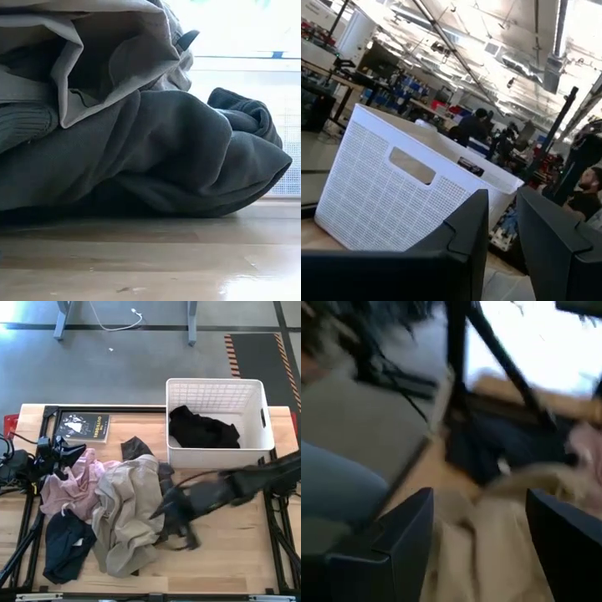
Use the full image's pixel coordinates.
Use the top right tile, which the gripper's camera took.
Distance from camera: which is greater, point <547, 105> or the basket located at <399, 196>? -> Point <547, 105>.
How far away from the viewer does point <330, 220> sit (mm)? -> 486 millimetres.
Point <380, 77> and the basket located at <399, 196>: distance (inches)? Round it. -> 157 inches.
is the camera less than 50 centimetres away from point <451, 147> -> No.
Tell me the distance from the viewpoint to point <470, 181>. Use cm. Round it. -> 38 centimetres.
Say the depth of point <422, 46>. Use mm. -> 5437 millimetres.
